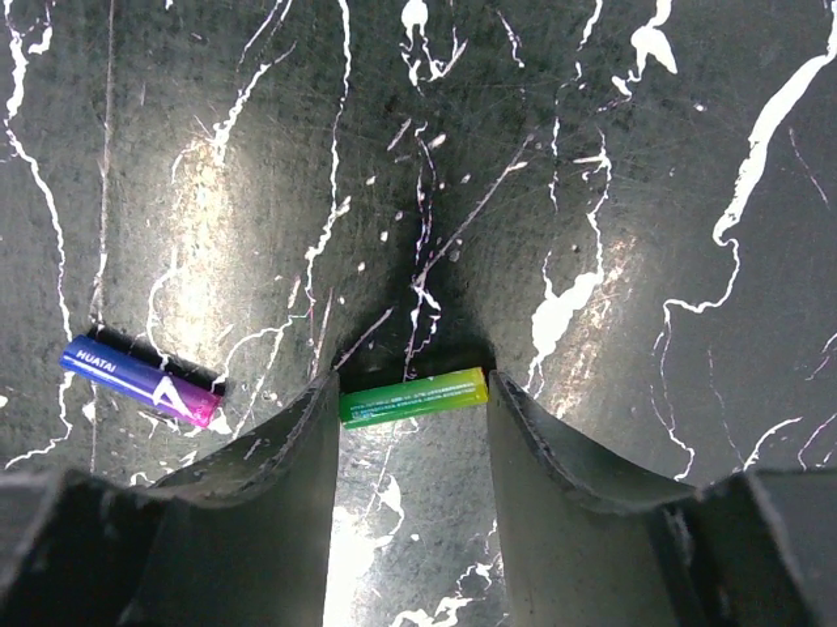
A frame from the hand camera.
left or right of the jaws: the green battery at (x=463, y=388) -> right
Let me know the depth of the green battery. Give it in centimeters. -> roughly 15 cm
